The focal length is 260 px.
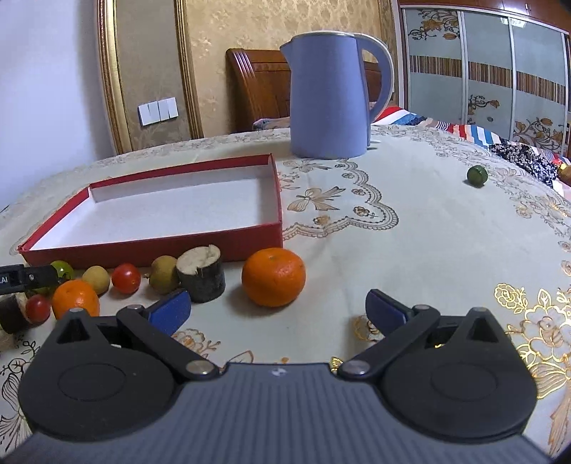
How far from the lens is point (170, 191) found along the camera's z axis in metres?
0.380

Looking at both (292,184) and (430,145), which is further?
(430,145)

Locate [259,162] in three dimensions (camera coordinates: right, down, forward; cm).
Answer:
(-2.6, -9.1, 37.3)

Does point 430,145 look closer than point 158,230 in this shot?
No

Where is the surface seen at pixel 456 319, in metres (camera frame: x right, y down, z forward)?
(0.066, 0.034, 0.077)

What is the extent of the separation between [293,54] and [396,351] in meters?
0.486

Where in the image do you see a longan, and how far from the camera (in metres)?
[163, 275], 0.187 metres

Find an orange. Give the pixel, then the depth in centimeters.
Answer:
[274, 277], 16.7 centimeters

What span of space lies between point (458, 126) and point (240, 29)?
73.28 inches

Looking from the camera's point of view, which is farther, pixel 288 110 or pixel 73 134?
pixel 288 110

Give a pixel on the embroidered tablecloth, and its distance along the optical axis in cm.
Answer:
[428, 232], 23.5 cm

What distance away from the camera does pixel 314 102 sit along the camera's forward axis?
1.383ft

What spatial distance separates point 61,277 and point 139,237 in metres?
0.106

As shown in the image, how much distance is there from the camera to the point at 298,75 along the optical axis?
0.420m

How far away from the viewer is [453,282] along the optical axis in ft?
0.568

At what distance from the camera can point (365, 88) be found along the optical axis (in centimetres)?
42.7

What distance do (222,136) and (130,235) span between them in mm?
488

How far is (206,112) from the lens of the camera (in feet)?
3.895

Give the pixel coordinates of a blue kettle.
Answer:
(328, 96)

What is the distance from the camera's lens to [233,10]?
3.504 feet

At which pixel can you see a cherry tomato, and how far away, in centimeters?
(125, 278), 19.1 centimeters

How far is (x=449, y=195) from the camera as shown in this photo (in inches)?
11.83

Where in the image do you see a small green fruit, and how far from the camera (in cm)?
(476,176), 31.6 cm
